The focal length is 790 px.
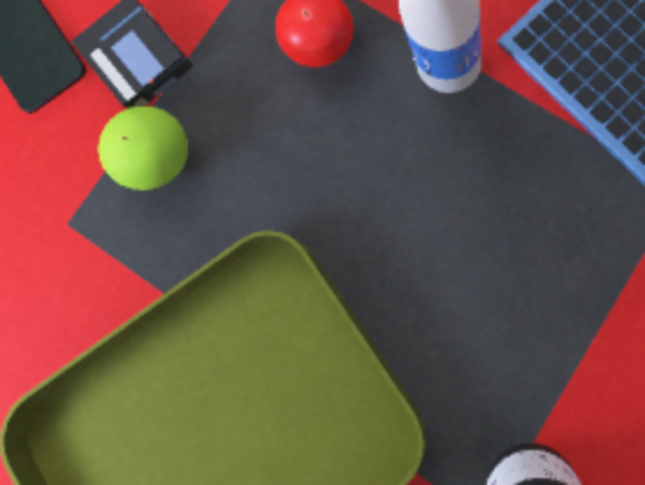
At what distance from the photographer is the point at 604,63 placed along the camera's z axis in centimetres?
66.0

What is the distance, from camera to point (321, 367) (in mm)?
699

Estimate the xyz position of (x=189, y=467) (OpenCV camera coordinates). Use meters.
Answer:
(-0.107, 0.182, 0.714)

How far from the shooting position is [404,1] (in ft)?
1.836

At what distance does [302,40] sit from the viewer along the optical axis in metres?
0.674

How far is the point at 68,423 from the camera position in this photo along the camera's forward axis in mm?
740

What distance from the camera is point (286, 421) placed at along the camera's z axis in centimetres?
70.0

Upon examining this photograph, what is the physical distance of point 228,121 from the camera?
0.742 m

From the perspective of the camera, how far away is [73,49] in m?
0.774

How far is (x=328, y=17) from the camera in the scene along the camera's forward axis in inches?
26.34
